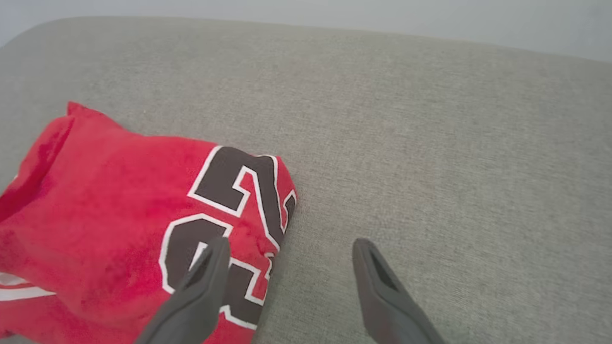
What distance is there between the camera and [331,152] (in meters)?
0.243

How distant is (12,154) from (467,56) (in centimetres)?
45.7

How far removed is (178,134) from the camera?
26.9 centimetres

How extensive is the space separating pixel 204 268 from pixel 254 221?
0.249 ft

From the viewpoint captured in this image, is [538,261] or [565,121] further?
[565,121]

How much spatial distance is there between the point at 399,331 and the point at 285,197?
0.411 feet

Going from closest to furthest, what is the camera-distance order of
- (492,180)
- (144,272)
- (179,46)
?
1. (144,272)
2. (492,180)
3. (179,46)

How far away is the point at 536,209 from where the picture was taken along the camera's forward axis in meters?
0.203

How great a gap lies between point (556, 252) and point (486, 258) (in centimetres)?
4.1

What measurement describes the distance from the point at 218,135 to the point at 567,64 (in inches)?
12.72

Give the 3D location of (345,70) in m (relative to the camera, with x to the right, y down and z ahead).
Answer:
(0.036, -0.096, 0.304)

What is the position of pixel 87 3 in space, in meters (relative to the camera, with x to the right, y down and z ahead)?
(-0.471, -0.365, 0.651)

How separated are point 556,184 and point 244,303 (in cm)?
21.4

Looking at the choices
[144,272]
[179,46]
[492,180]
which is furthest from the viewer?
[179,46]

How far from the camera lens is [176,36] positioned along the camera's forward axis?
0.387 m

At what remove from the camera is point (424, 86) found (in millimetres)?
282

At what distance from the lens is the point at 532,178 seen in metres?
0.217

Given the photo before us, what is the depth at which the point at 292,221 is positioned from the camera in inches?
8.37

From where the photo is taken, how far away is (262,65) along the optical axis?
320mm

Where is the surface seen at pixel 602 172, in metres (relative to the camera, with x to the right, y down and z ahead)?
(0.201, 0.000, 0.217)

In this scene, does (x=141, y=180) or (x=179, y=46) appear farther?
(x=179, y=46)

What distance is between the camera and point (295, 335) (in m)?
0.174

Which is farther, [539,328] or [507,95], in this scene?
[507,95]
